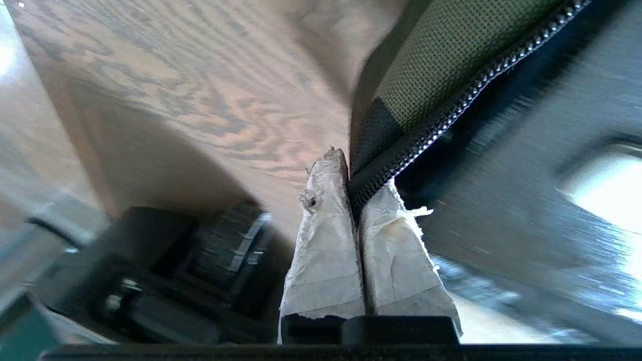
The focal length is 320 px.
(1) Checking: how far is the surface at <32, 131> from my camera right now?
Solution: roughly 0.624 m
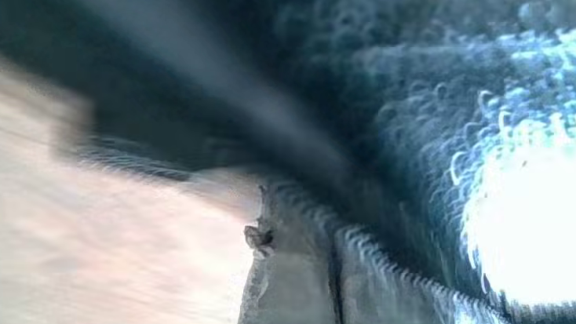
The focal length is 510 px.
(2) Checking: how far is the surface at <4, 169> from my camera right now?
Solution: roughly 0.254 m
